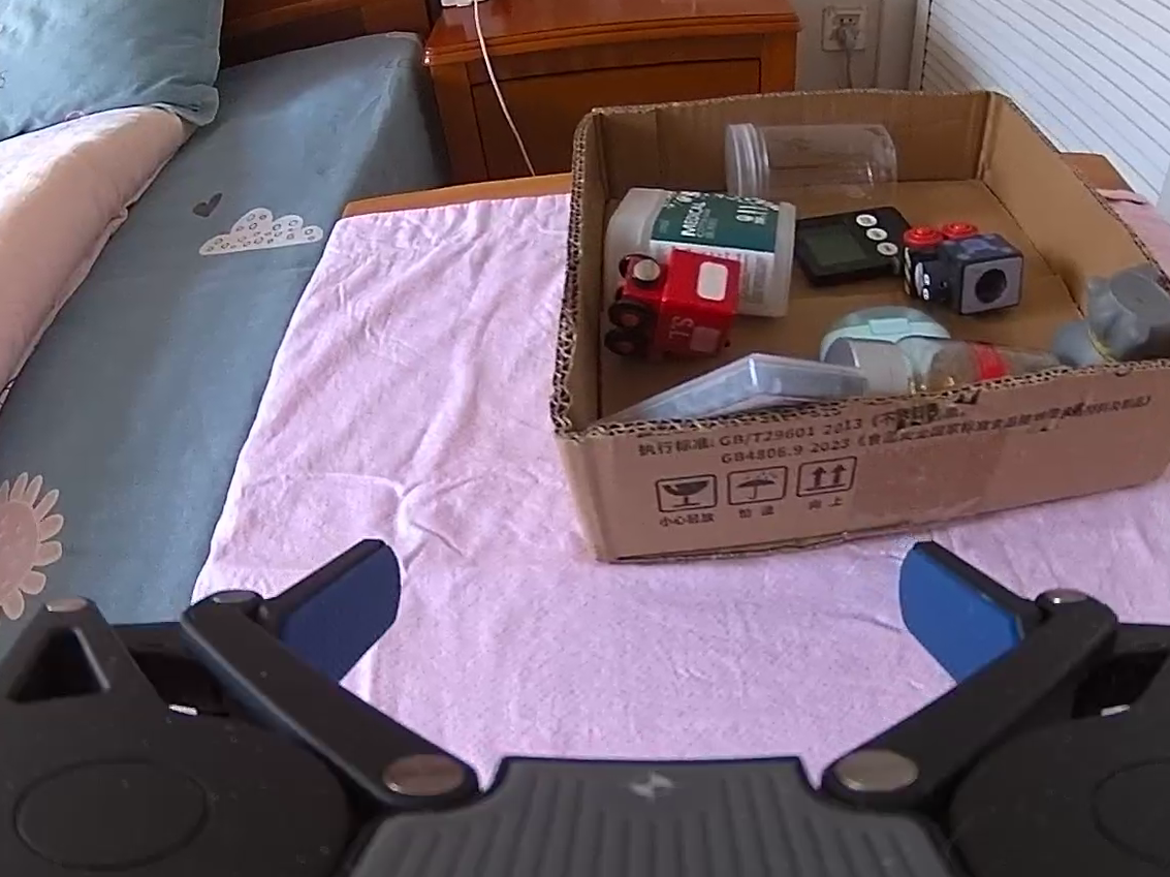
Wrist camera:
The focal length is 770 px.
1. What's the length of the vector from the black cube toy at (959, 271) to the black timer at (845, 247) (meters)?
~0.074 m
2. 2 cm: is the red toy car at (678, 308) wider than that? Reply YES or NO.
YES
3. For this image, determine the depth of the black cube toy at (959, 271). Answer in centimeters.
32.7 cm, roughly.
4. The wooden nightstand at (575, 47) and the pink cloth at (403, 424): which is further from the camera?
Probably the wooden nightstand.
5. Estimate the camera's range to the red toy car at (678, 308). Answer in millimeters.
Somewhere near 300 mm.
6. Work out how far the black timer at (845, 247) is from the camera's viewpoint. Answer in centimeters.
About 38.7 cm from the camera.
